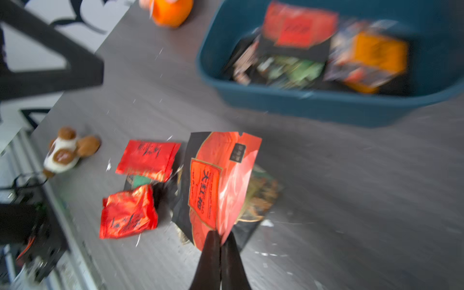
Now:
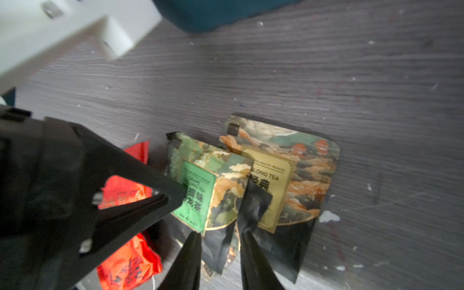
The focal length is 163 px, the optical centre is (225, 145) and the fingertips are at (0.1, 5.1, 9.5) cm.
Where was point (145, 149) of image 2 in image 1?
[175, 149]
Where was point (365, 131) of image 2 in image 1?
[295, 184]
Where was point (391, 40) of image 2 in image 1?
[315, 148]
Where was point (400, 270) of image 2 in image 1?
[292, 261]
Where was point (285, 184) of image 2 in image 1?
[250, 197]
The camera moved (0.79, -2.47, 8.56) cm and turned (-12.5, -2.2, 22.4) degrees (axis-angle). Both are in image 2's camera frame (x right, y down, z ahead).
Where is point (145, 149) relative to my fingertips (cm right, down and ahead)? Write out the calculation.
Match in image 1: (175, 149)
Lens distortion: small
Corrected for the turn = (175, 149) rotated by (12.5, 2.2, -22.4) degrees = (180, 132)
Shift in x = 180 − 145 = 35 px
Pixels from centre = 180 − 225 = -45 px
Depth = (focal length × move right − pixels from centre × move ahead) ÷ shift = (163 × 0.79 − (-45) × 8.56) ÷ 35 = (128.77 − (-385.2)) ÷ 35 = 513.97 ÷ 35 = 14.7 cm
Right of the camera = (x − centre x) × depth ÷ focal length = (145 − 225) × 14.7 ÷ 163 = -7.2 cm
Down from the camera = (y − centre y) × depth ÷ focal length = (149 − 145) × 14.7 ÷ 163 = 0.4 cm
Offset = (right, down, depth) − fingertips = (-7.2, 0.4, 14.7) − (0.1, 5.1, 9.5) = (-7.3, -4.7, 5.2) cm
Is that point where the fingertips would close? no
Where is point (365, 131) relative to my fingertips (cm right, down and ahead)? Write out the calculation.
Match in image 1: (295, 184)
Lens distortion: small
Corrected for the turn = (295, 184) rotated by (12.5, 2.2, -22.4) degrees = (305, 118)
Shift in x = 305 − 365 = -60 px
Pixels from centre = 305 − 225 = 80 px
Depth = (focal length × move right − pixels from centre × move ahead) ÷ shift = (163 × 0.79 − 80 × 8.56) ÷ (-60) = (128.77 − 684.8) ÷ (-60) = -556.03 ÷ (-60) = 9.3 cm
Right of the camera = (x − centre x) × depth ÷ focal length = (365 − 225) × 9.3 ÷ 163 = 8.0 cm
Down from the camera = (y − centre y) × depth ÷ focal length = (131 − 145) × 9.3 ÷ 163 = -0.8 cm
Offset = (right, down, depth) − fingertips = (8.0, -0.8, 9.3) − (0.1, 5.1, 9.5) = (7.9, -5.9, -0.2) cm
Is that point where the fingertips would close? no
